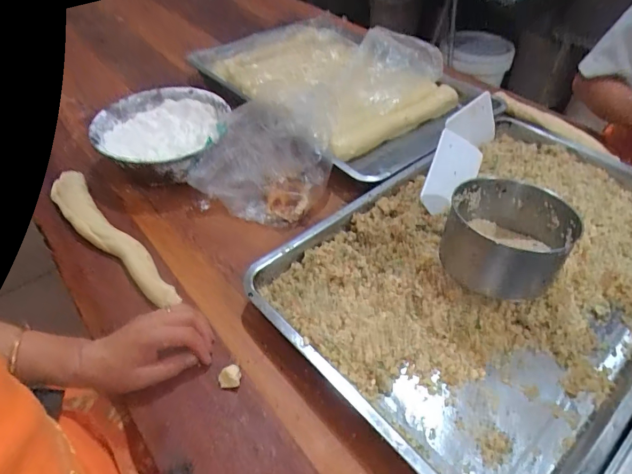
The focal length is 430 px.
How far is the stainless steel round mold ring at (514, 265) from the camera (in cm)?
50.4
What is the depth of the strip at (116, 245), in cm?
60.2
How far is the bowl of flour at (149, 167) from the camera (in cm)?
70.5
